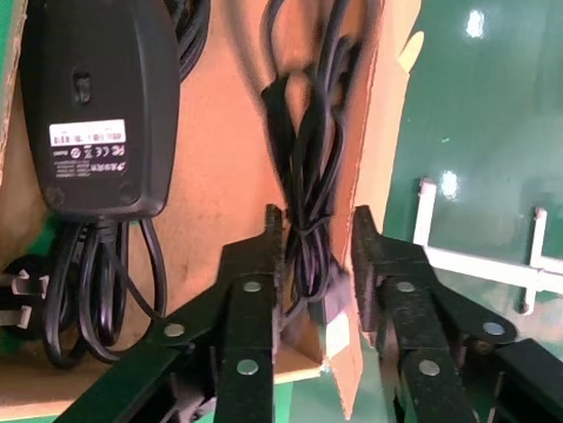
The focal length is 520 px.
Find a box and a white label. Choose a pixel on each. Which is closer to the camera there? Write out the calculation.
Box: at (225, 189), depth ≈ 29.0 cm
White label: at (93, 131), depth ≈ 19.2 cm
Compare the depths: 19.2 < 29.0
Answer: white label
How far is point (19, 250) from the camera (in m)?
0.218
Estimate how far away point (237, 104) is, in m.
0.291
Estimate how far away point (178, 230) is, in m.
0.274
